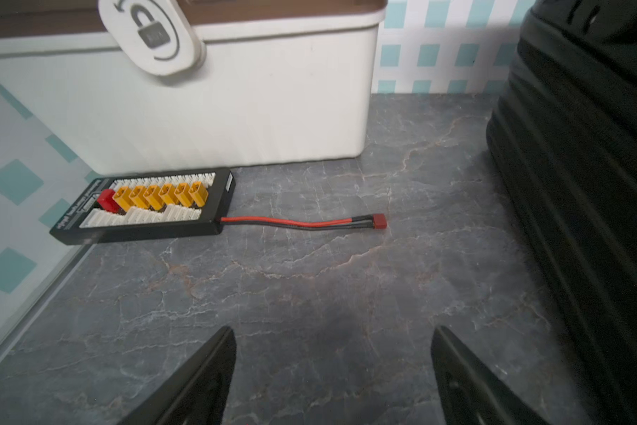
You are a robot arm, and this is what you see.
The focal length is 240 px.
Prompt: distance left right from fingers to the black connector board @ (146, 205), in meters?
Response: 0.170 to the left

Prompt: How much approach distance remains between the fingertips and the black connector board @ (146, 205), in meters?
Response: 0.135

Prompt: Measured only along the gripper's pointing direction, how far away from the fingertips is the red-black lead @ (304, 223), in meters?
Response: 0.119

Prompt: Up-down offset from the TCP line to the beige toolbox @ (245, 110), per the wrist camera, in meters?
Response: 0.064 up

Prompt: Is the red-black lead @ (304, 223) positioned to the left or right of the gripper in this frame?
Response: left

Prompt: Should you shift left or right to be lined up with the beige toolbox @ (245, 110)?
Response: left

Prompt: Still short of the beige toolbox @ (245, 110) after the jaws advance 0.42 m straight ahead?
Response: No

